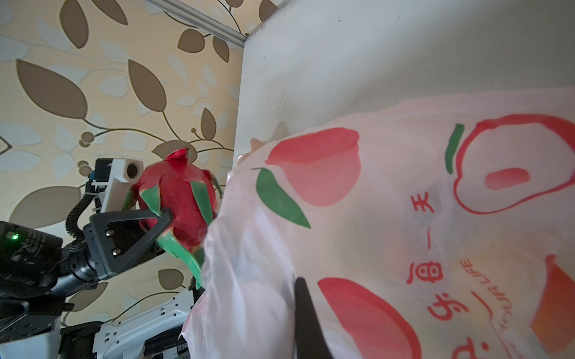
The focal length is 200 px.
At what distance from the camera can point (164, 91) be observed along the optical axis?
70.1 cm

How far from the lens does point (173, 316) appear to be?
419 mm

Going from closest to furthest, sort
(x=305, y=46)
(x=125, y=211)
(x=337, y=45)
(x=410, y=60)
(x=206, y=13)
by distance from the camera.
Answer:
(x=125, y=211) < (x=410, y=60) < (x=337, y=45) < (x=305, y=46) < (x=206, y=13)

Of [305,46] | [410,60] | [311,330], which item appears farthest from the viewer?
[305,46]

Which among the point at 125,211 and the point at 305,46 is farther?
the point at 305,46

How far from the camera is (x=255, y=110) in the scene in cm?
61.0

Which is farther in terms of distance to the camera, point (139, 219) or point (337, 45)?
point (337, 45)

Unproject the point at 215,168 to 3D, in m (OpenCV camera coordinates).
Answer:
(-0.309, -0.035, 0.846)

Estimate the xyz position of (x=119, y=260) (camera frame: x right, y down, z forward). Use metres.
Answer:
(-0.195, 0.088, 0.231)

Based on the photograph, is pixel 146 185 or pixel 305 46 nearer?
pixel 146 185

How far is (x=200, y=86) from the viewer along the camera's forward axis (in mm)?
768

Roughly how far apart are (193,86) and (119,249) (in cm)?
67.2

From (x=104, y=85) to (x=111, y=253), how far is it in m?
0.62

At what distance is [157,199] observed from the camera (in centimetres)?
24.0

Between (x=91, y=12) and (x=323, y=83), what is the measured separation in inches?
27.93

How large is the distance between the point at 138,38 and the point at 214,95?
0.27 metres

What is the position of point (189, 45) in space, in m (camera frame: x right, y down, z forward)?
(-0.361, -0.446, 0.728)

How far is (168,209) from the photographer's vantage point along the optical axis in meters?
0.24

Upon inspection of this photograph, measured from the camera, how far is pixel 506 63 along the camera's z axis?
0.20 meters

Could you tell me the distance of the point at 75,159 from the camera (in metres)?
0.59

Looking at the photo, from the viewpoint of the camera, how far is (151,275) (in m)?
0.76

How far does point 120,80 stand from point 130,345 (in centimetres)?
67.0

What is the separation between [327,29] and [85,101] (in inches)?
27.56
